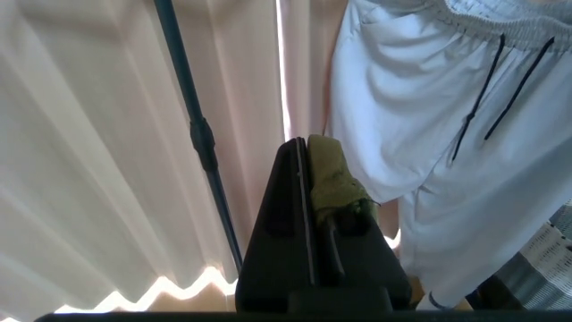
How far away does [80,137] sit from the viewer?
59.5cm

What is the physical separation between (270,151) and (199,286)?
695 millimetres

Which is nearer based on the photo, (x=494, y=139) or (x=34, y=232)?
(x=494, y=139)

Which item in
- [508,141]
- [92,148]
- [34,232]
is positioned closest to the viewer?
[508,141]

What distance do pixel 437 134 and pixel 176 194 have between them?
2.091 ft

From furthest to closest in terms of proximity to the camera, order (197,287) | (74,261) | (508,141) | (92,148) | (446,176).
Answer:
(197,287), (74,261), (92,148), (446,176), (508,141)

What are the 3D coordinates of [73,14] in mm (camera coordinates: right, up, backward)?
(-325, 230, -451)

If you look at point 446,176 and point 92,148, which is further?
point 92,148

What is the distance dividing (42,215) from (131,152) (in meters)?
0.306

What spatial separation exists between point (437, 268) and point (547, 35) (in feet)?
1.816

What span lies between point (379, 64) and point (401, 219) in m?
0.380

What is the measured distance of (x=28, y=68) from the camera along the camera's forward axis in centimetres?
48.5

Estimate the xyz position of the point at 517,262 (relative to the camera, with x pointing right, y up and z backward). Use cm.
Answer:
(64.3, -27.4, -79.0)

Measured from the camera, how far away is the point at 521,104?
39.5cm

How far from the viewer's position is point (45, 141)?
610mm

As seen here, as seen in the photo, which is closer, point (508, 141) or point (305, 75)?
point (508, 141)

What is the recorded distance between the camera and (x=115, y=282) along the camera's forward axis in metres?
1.000

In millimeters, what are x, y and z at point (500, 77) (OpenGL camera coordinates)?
(298, 116, -395)

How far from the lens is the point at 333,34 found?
0.539 m

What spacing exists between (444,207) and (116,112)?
2.229ft

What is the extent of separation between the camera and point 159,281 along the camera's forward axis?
1125mm

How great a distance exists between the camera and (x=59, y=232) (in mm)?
761

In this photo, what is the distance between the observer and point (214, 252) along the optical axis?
1010 mm
